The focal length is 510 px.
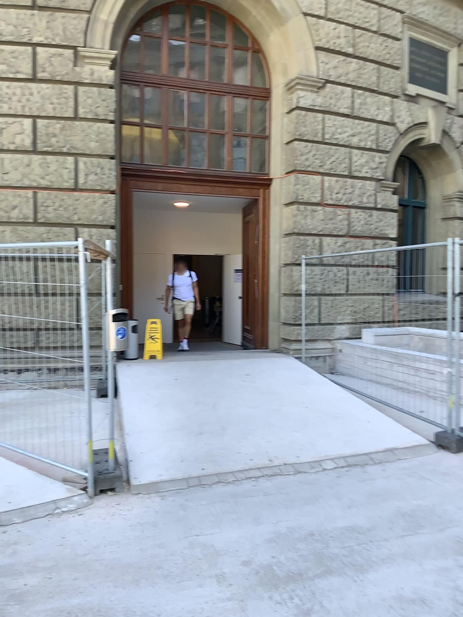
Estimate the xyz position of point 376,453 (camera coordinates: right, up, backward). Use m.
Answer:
(1.34, -1.39, -4.71)

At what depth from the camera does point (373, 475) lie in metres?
4.30

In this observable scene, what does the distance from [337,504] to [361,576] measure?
91 centimetres

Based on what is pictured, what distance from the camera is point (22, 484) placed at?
13.1 feet

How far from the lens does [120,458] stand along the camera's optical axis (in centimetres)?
453

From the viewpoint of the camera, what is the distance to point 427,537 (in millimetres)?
3225

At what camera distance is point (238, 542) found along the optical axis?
10.5 ft

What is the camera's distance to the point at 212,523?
3.47m

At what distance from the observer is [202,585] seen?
110 inches

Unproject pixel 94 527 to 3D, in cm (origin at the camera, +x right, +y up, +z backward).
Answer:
(-91, -151, -343)

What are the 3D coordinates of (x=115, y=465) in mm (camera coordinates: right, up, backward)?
(-922, -1314, -4121)

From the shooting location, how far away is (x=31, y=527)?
11.3 feet

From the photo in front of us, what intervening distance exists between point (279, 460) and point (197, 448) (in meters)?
0.77

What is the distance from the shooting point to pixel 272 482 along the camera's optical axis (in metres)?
4.19
